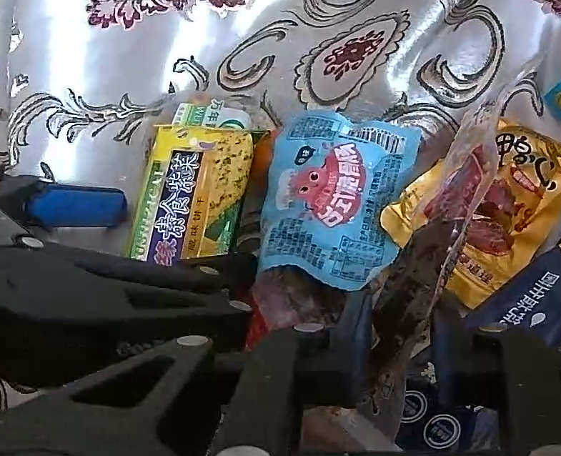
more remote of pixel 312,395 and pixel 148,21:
pixel 148,21
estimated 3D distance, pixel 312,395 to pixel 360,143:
16.7 centimetres
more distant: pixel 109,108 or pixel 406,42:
pixel 109,108
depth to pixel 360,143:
23.9 centimetres
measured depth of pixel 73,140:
28.6 centimetres
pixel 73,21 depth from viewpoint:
31.9 centimetres
